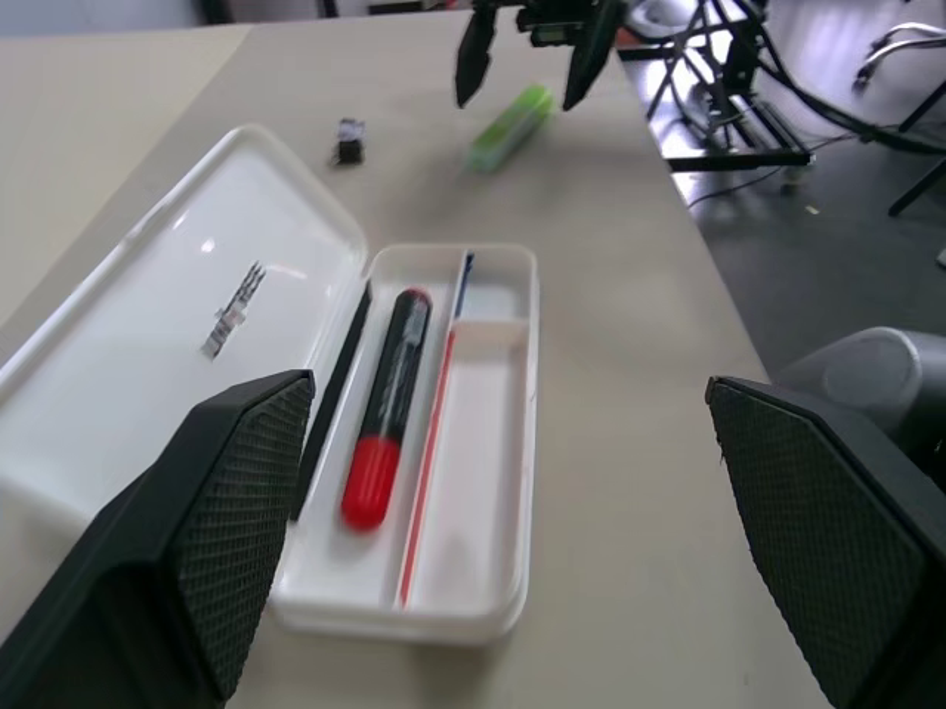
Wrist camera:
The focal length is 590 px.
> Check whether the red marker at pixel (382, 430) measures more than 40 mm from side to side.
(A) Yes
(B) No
B
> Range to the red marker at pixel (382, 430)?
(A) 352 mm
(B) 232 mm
B
